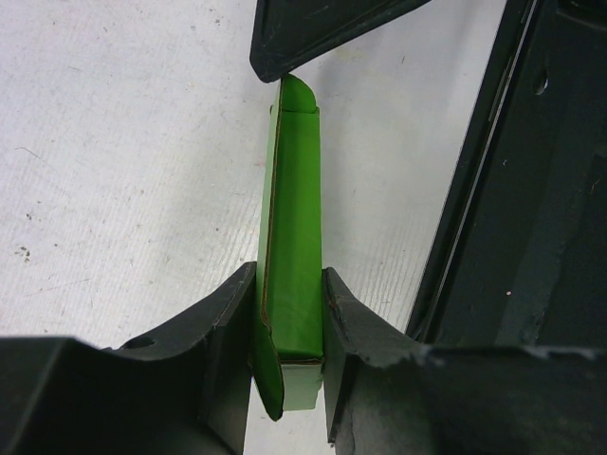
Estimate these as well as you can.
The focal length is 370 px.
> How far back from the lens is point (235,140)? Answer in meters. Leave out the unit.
0.258
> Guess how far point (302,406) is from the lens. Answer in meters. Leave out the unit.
0.159
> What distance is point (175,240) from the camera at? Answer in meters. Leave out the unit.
0.254
